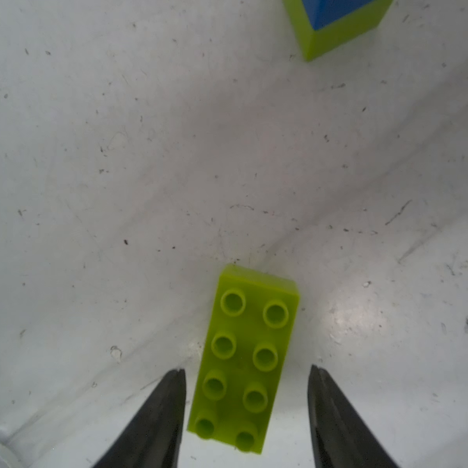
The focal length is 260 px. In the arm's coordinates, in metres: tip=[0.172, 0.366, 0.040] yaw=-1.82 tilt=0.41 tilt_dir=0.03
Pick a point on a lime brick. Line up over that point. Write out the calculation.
Lime brick: pixel (247, 324)
Where the gripper would land: (248, 381)
Offset right in the picture ≈ -0.001 m
Offset up in the picture ≈ 0.019 m
Picture right, in the arm's axes = (cos(yaw), sin(yaw)) = (cos(-1.82), sin(-1.82)) = (-0.247, -0.969)
Picture up, in the arm's axes = (-sin(yaw), cos(yaw)) = (0.969, -0.247)
Move = offset right × picture right + offset up × picture up = -0.001 × (-0.247, -0.969) + 0.019 × (0.969, -0.247) = (0.019, -0.004) m
Target = tip + move = (0.172, 0.366) + (0.019, -0.004) = (0.191, 0.362) m
Distance to move = √(0.019² + (-0.004)²) = 0.019 m
Lined up already (within 0.02 m)? 0.019 < 0.02, so yes
